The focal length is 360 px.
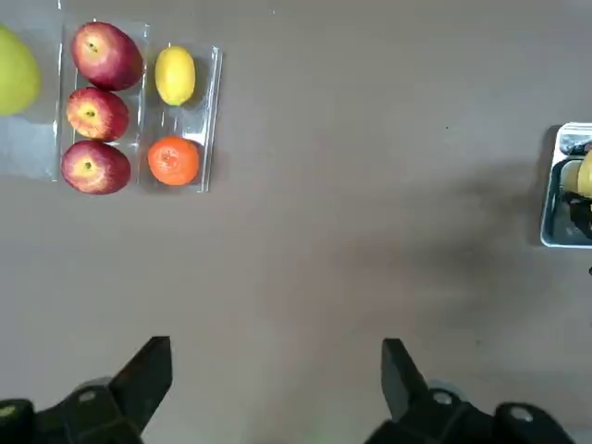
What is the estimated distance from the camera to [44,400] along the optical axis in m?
0.70

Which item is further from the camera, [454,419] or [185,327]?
[185,327]

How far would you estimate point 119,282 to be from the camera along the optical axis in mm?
656

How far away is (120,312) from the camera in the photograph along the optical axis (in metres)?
0.67

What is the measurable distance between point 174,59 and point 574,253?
73.1 centimetres

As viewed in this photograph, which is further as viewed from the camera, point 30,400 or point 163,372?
point 30,400

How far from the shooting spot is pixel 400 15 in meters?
0.56

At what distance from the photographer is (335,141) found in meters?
0.60

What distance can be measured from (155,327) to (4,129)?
0.43m

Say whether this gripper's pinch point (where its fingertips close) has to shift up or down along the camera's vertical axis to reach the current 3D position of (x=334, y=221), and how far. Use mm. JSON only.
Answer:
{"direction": "up", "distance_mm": 60}

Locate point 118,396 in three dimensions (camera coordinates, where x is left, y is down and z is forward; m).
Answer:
(0.053, 0.050, 0.105)

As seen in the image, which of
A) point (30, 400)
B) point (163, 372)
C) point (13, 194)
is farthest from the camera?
point (30, 400)

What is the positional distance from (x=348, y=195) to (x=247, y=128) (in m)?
0.20

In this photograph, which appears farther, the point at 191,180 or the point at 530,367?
the point at 530,367

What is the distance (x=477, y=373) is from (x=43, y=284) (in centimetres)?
83.0

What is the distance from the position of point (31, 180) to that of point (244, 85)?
0.41m

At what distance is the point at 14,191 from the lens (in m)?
0.63

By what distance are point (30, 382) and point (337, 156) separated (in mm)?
732

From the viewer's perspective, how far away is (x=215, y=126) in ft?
1.98

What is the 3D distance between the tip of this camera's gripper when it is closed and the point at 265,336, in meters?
0.54

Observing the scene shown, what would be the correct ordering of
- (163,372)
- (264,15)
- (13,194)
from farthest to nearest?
(13,194) → (264,15) → (163,372)

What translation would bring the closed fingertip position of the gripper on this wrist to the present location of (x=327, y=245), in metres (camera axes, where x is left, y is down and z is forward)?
(-0.062, -0.018, 0.479)

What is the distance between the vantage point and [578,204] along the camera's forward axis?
583 millimetres

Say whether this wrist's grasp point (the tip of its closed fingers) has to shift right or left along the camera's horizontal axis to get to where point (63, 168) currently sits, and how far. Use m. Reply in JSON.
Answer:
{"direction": "left", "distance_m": 0.300}

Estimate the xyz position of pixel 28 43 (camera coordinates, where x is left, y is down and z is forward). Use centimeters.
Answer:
(43.4, -29.7, 57.5)

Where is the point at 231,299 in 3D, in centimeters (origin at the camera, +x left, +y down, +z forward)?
(12.0, 13.2, 65.7)

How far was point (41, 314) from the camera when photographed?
67.2cm
